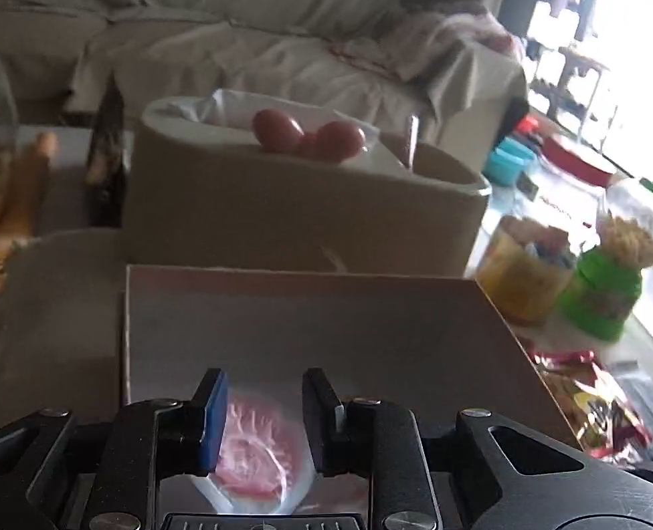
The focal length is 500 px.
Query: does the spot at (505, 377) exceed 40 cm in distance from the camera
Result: no
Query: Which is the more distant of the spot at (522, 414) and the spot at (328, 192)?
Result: the spot at (328, 192)
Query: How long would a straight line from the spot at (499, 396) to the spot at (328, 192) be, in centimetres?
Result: 14.8 cm
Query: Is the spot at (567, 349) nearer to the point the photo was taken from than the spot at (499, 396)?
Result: no
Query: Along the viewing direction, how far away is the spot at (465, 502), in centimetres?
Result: 8.0 cm
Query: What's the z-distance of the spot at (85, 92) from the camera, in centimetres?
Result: 113.5 cm
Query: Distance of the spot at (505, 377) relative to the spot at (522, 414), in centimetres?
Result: 2.4 cm
